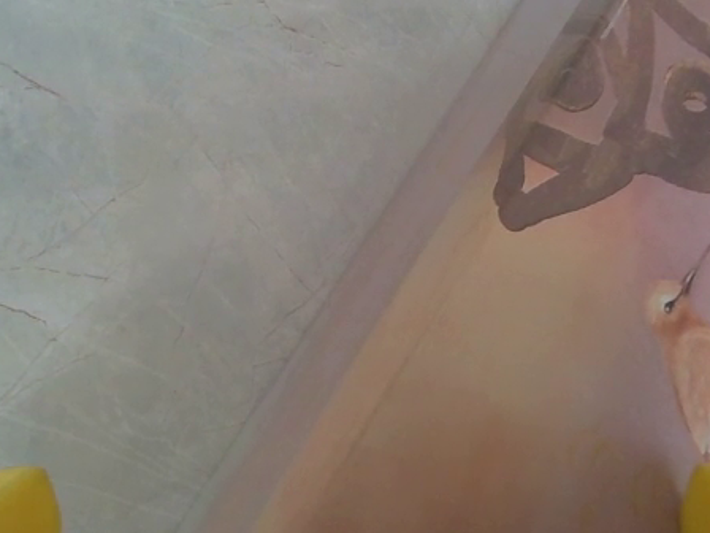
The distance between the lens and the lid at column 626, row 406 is 3.6 in.
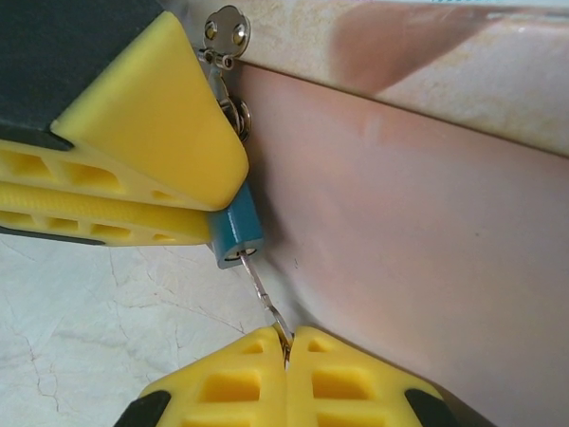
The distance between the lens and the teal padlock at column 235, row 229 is 3.4 in.
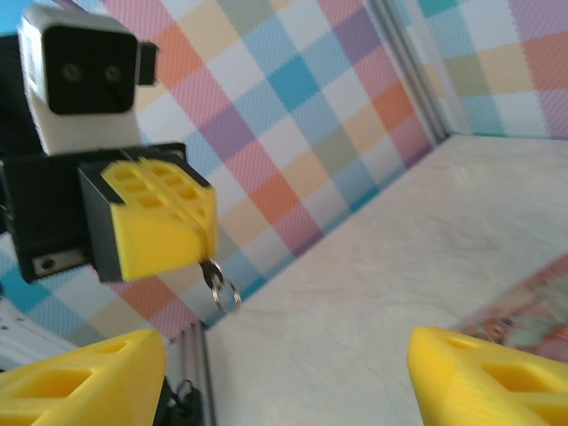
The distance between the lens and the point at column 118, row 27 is 6.4 in.
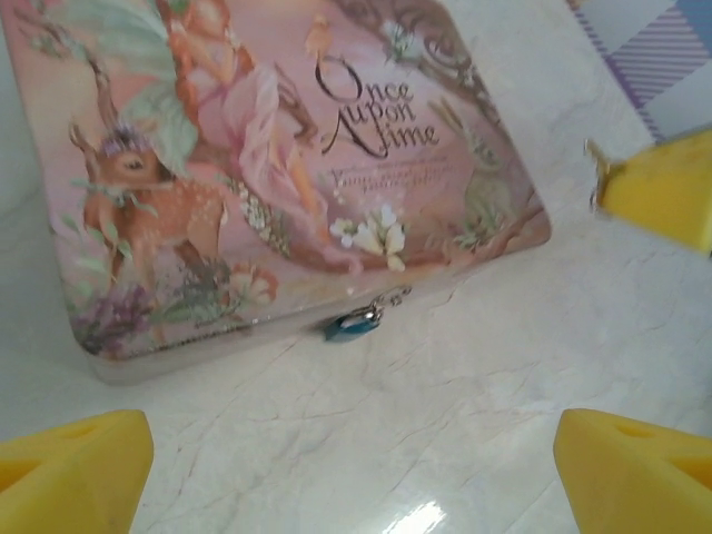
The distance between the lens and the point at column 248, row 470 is 8.5 in.
